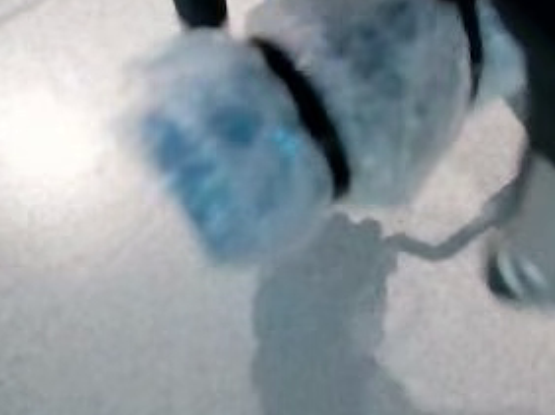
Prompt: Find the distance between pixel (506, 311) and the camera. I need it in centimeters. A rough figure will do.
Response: 44 cm

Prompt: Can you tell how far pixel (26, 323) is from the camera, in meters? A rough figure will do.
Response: 0.41 m

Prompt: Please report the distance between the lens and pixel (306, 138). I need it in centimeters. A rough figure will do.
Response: 12 cm

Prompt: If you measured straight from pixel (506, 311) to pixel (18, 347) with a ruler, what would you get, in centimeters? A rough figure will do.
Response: 33 cm

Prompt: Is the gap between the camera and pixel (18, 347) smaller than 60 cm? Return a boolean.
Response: true

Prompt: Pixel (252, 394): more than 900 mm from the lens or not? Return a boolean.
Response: false

